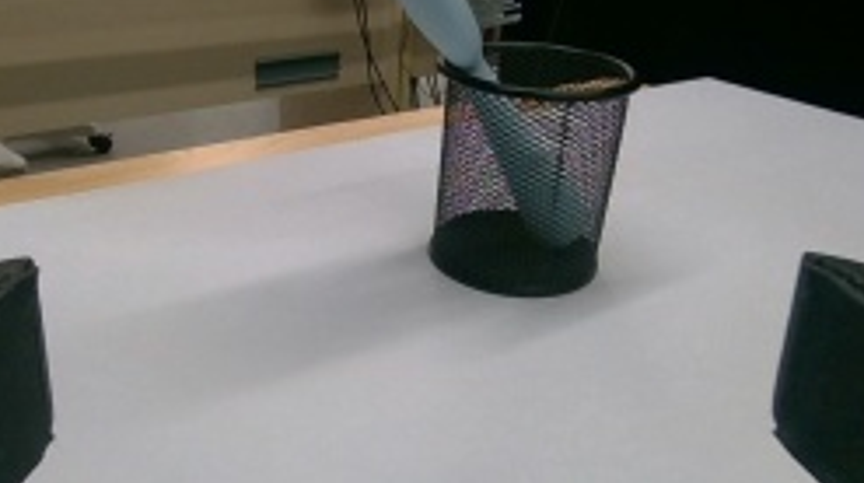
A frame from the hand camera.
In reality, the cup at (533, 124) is 7.3 centimetres wide.
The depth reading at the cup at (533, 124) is 31.2 centimetres.
